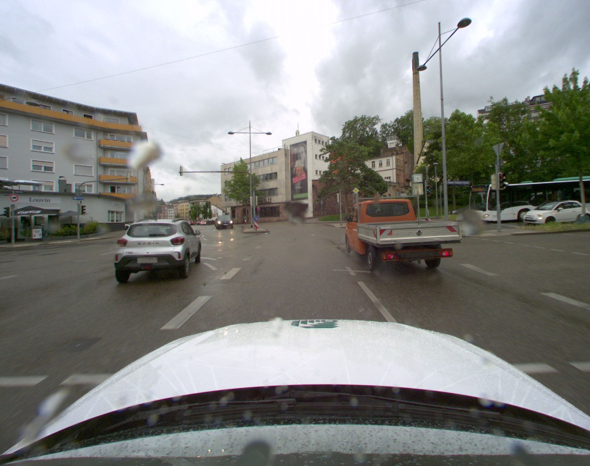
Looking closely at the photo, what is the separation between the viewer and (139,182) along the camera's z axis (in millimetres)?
48569

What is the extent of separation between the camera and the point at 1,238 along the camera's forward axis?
25244 mm

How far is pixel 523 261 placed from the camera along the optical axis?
7.51 m

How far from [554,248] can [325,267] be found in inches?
314

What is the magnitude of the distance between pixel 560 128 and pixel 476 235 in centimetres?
782

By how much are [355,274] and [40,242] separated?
98.3 feet

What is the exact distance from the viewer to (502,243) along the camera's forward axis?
35.3ft

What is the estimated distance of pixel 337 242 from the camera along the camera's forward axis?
14.4 meters

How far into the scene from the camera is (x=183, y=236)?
6816mm

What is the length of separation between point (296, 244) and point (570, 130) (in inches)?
624

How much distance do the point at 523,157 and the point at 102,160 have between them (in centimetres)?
5756

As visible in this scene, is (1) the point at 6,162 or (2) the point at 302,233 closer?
(2) the point at 302,233

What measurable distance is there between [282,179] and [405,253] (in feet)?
178

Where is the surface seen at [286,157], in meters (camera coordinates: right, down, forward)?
(-1.54, -15.60, 58.45)

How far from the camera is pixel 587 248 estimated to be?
8.82 metres

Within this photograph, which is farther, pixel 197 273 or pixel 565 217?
pixel 565 217

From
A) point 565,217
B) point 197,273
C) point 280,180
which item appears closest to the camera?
point 197,273

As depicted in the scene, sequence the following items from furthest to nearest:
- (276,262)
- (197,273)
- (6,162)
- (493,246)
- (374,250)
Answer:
1. (6,162)
2. (493,246)
3. (276,262)
4. (197,273)
5. (374,250)

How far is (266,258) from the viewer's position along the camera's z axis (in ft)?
32.8

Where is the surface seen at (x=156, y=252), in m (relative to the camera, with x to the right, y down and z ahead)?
(-2.91, 0.39, 6.24)

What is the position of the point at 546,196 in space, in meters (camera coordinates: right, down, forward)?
(20.37, -2.92, 21.52)

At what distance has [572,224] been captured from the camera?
45.7 feet
